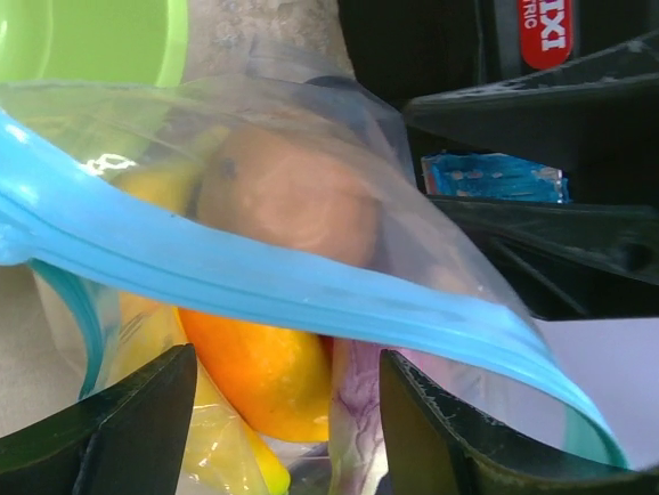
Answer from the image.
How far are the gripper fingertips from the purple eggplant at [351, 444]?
1.6in
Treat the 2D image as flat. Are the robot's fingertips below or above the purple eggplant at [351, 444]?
above
